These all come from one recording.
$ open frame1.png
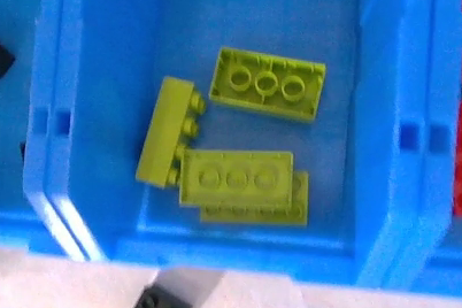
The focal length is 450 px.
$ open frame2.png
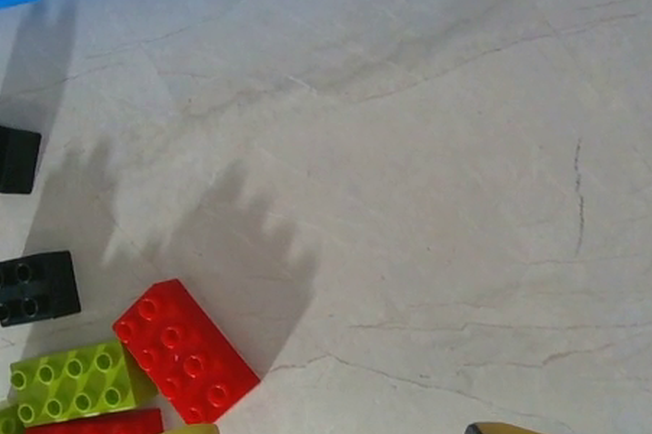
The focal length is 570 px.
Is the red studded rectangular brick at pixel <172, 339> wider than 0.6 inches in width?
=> yes
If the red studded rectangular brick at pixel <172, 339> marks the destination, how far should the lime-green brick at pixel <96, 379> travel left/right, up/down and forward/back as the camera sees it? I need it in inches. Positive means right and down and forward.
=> +1.5, -0.8, -0.5
